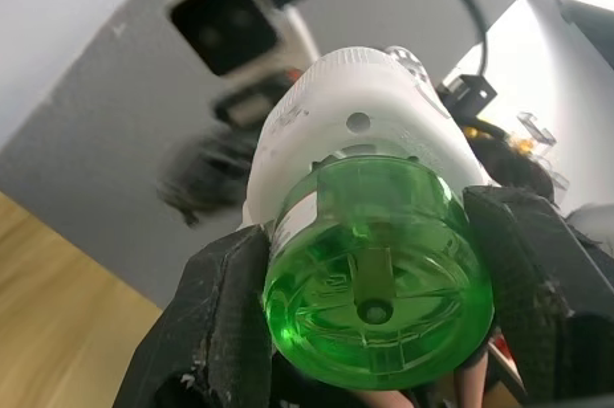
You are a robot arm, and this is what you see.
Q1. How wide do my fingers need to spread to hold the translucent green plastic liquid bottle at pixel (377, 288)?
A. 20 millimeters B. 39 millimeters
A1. B.

